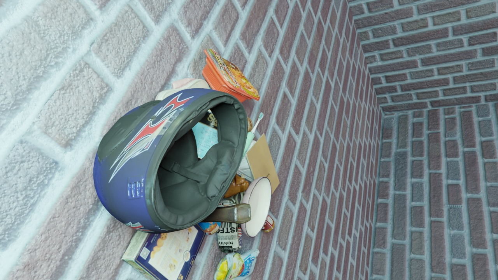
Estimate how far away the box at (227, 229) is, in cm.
110.1
